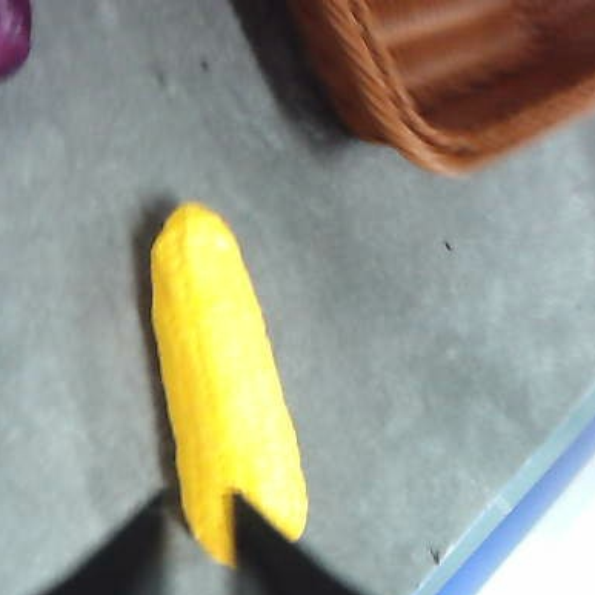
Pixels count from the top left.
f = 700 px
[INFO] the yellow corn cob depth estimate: 23.7 centimetres
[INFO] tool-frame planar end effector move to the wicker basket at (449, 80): 12.8 centimetres right, 8.5 centimetres up
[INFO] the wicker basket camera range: 35.9 centimetres
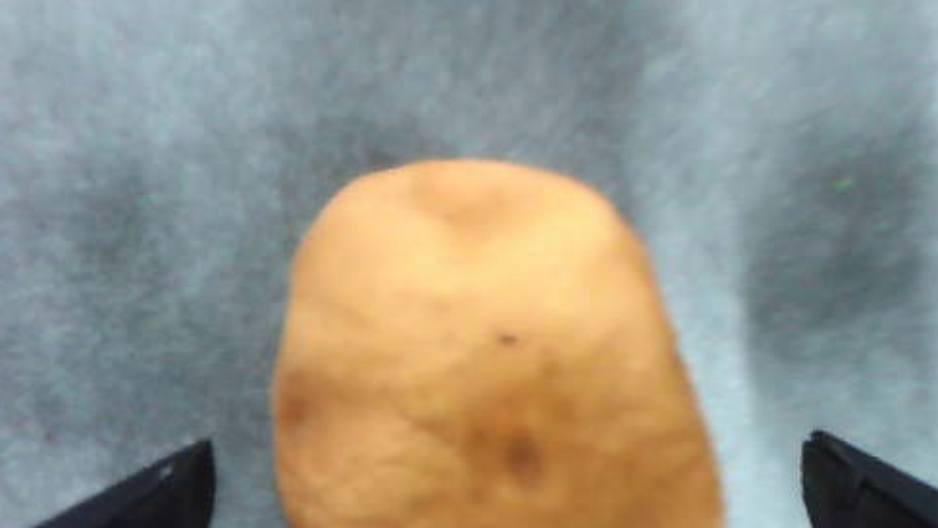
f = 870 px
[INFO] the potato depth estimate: 11.5 centimetres
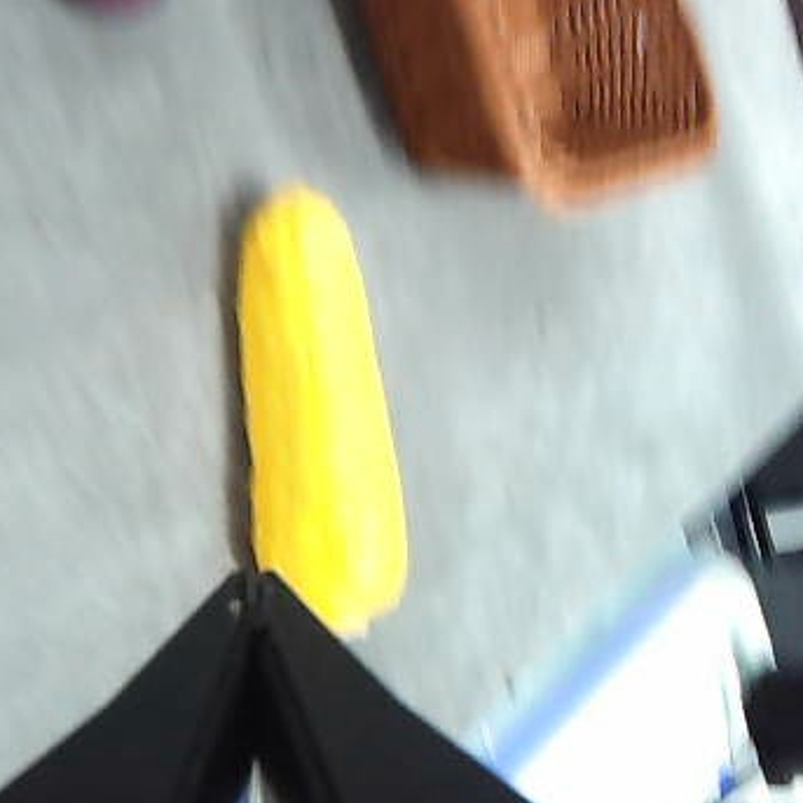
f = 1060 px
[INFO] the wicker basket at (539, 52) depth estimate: 48.9 centimetres
